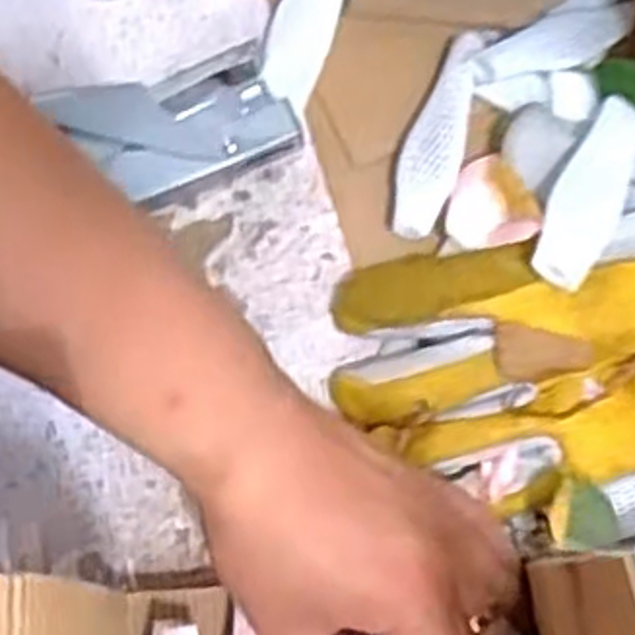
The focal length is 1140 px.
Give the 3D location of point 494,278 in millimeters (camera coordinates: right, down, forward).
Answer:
(69, -15, 445)

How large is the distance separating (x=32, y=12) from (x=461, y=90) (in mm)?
199

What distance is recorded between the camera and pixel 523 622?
1.278 feet

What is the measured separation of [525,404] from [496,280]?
49mm

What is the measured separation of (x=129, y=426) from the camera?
13.60 inches

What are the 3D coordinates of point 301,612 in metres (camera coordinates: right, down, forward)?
(-0.005, 0.091, 0.369)

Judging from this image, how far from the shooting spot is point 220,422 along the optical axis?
0.35 metres

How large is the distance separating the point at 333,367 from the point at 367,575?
127mm

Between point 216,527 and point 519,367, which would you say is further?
point 519,367

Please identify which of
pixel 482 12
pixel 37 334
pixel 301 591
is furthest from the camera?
pixel 482 12

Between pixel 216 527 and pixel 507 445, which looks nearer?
pixel 216 527

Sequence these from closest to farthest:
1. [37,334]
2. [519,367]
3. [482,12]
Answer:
[37,334]
[519,367]
[482,12]

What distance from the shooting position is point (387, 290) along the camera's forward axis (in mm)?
456

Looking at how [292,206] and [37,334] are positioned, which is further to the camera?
[292,206]

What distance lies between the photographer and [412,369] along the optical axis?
45.9 centimetres

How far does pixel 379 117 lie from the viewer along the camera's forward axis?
0.50 metres

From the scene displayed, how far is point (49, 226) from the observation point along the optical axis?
12.46 inches

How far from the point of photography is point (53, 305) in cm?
32.1

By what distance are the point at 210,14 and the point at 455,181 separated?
0.14 metres

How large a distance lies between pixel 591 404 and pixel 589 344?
0.02 m

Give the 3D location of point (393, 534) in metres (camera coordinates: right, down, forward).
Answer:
(0.024, 0.067, 0.365)

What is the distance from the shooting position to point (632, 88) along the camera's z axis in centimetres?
46.8

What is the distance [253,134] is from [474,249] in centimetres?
10.3
